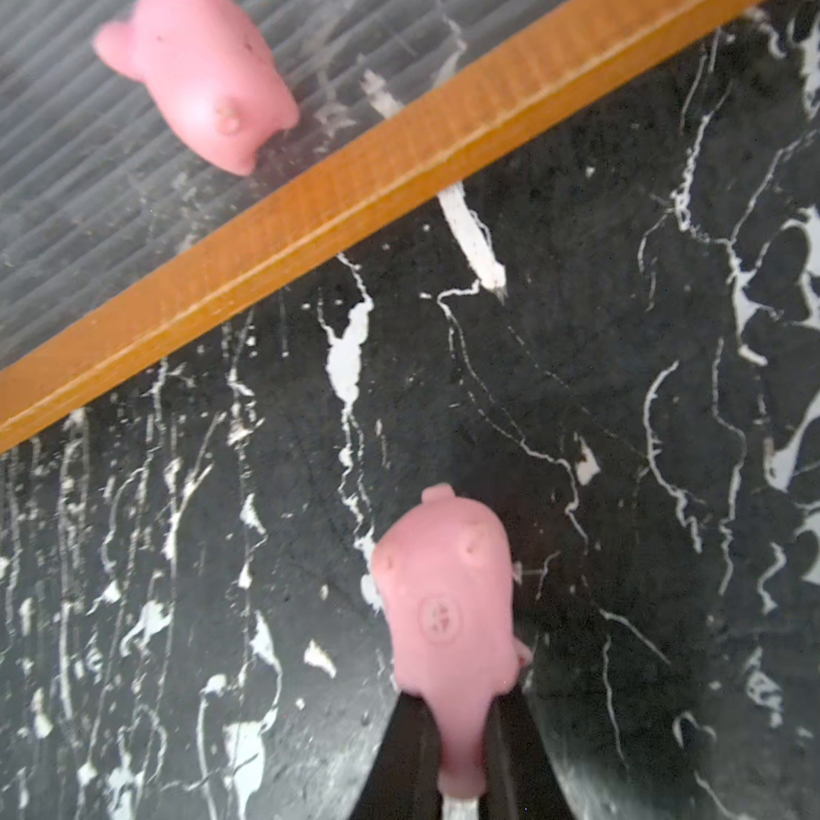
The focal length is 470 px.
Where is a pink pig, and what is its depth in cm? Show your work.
Position in the image: (188, 46)
Edge pixels: (162, 113), (253, 23)
Size in the image = √((253 − 162)² + (113 − 23)²) = 128 px
Actual size ≈ 3.0 cm
Distance from the camera = focal length × actual size ÷ size in the image = 470 × 3.0 ÷ 128 = 11.0 cm
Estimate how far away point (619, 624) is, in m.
0.11
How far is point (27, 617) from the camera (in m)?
0.16
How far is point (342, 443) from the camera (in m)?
0.13
